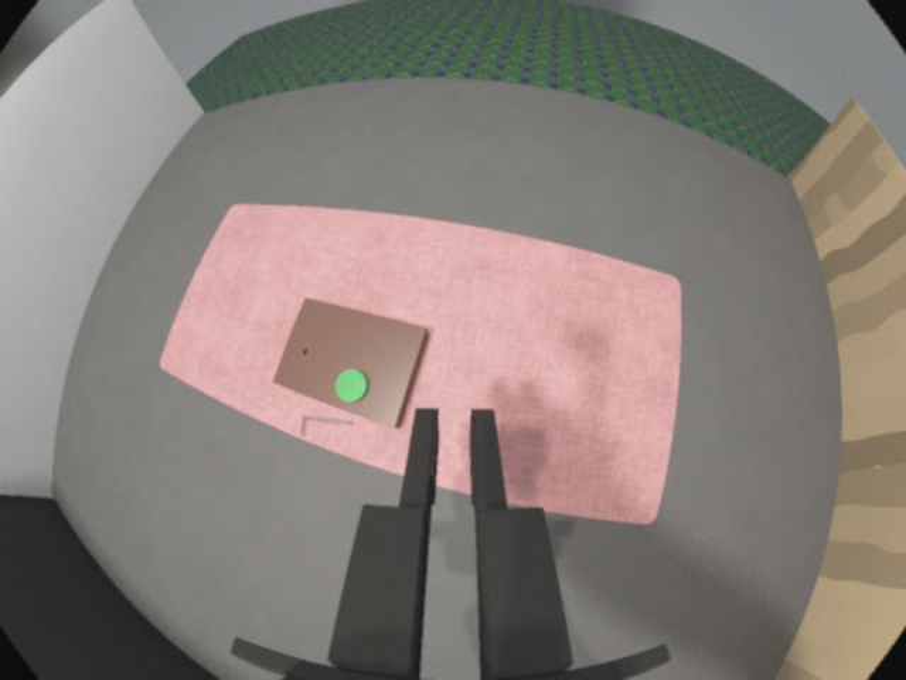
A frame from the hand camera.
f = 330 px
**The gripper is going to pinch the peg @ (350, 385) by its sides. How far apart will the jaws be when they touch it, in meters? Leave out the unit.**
0.028

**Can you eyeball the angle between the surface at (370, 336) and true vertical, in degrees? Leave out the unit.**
90

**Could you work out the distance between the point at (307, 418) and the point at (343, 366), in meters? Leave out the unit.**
0.065

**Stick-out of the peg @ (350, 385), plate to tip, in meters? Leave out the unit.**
0.007

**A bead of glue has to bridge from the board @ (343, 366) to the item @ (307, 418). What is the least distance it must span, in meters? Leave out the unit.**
0.008

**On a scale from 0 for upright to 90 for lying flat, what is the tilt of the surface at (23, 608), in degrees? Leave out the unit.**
0

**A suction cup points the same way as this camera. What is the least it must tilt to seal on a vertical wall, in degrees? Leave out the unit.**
72

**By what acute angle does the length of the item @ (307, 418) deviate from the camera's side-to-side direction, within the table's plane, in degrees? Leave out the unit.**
3

